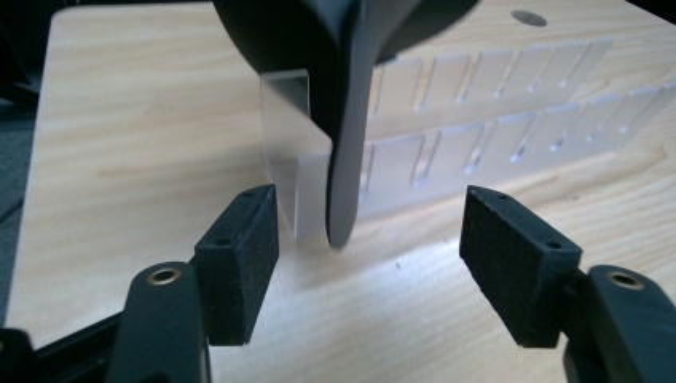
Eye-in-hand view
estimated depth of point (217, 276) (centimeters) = 7.4
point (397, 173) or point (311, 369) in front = point (311, 369)
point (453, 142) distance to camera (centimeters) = 23.6
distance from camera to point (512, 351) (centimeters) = 22.5
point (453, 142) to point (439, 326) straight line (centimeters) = 12.2
